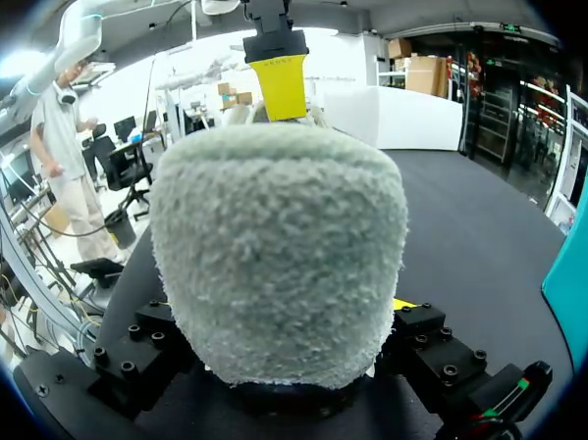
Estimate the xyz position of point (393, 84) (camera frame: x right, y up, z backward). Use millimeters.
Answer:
(2289, 3125, -3645)

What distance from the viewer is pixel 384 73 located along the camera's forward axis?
3.543m

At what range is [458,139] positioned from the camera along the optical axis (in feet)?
1.375

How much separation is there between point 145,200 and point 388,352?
237.8cm

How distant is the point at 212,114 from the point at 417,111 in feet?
14.217

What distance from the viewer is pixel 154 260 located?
169mm

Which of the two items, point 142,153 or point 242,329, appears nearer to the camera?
point 242,329

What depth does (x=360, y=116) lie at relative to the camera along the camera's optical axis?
0.439 meters

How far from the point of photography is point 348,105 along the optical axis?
481 millimetres

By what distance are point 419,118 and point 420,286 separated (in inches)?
16.74

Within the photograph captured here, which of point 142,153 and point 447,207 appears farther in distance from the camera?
point 142,153

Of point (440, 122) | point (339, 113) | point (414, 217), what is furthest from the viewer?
point (339, 113)

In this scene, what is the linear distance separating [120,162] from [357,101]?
2060 millimetres

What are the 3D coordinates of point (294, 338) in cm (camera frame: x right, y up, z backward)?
(0.0, -3.0, -4.6)

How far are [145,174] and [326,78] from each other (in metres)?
3.689

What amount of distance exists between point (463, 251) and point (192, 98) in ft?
15.820

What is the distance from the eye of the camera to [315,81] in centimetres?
344.2

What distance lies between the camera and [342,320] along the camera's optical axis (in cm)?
4.7

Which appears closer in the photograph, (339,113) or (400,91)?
(400,91)

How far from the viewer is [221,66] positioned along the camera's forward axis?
3.762 feet

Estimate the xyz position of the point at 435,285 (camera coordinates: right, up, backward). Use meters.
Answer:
(0.108, -0.050, -0.126)

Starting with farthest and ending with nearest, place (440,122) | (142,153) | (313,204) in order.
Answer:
(142,153) → (440,122) → (313,204)

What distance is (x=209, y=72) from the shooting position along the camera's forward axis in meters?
1.191
